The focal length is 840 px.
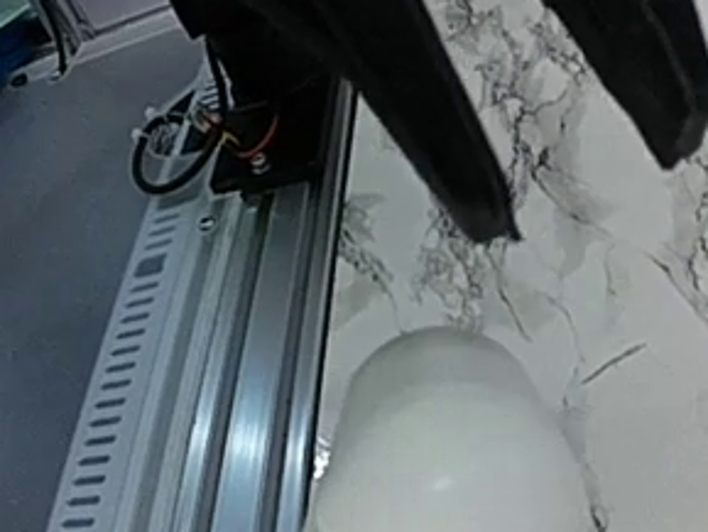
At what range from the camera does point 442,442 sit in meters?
0.068

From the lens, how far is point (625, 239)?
353 millimetres

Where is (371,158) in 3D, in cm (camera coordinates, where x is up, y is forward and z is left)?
(5.8, 45.5, -0.9)

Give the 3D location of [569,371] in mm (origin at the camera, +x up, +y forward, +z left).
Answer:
(-41, 316, -82)

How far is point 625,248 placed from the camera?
349 mm

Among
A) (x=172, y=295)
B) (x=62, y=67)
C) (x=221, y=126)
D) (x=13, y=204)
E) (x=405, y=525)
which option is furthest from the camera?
(x=62, y=67)

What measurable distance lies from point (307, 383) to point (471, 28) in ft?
0.903

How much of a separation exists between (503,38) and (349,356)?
0.804 feet

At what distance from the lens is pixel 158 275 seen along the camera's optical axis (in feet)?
1.490

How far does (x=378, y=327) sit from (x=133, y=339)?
137 millimetres

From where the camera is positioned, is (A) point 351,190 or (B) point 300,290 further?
(A) point 351,190

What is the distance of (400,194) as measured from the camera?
1.394ft

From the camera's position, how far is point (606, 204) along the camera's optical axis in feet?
1.219

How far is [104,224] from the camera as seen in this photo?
513mm

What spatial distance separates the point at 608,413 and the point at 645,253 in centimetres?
8.1

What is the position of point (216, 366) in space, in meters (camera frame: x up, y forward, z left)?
(-0.047, 0.391, 0.064)

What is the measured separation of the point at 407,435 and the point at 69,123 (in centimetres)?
62.7

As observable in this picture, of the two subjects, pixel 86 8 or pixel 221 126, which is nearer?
pixel 221 126

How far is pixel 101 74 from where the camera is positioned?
68.3 cm

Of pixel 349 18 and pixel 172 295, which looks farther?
pixel 172 295

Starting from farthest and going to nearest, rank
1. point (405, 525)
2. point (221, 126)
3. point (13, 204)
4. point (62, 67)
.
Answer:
point (62, 67)
point (13, 204)
point (221, 126)
point (405, 525)

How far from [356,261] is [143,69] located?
13.51 inches

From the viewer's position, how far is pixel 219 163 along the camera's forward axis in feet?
1.616
